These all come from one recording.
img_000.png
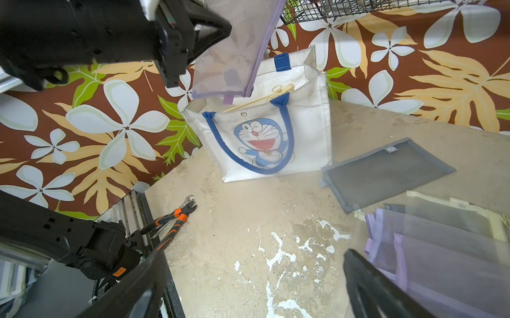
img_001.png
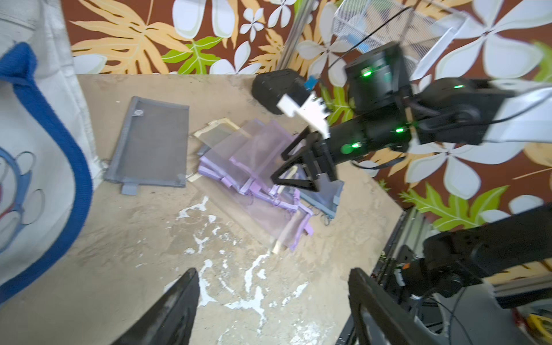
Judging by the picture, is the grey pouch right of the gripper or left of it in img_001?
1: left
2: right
1
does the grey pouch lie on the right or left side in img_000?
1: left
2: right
2
